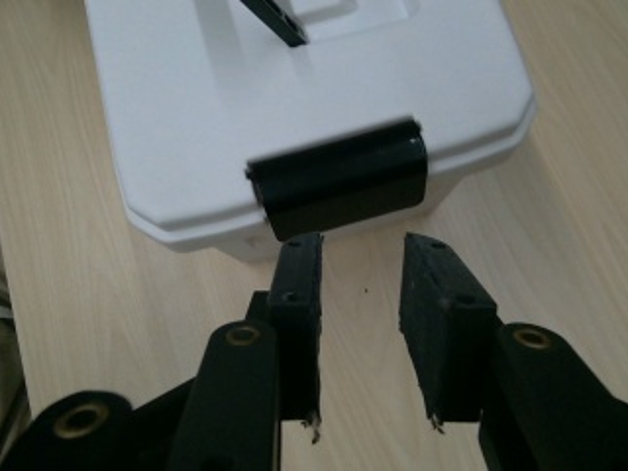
> Camera-to-pixel 6,220 range? Roughly is fine.
Approximately 0.32 metres
> Camera-to-pixel 83,369 range? Roughly is fine.
Approximately 0.30 metres
> Camera-to-pixel 108,358 range? Roughly is fine.
Approximately 0.30 metres
> Camera-to-pixel 532,434 range? Roughly is fine.
Approximately 0.05 metres
> Camera-to-pixel 124,156 range? Roughly is fine.
Approximately 0.17 metres
> Camera-to-pixel 509,207 range? Roughly is fine.
Approximately 0.31 metres
> the depth at pixel 38,362? Roughly is fine.
Approximately 0.30 metres
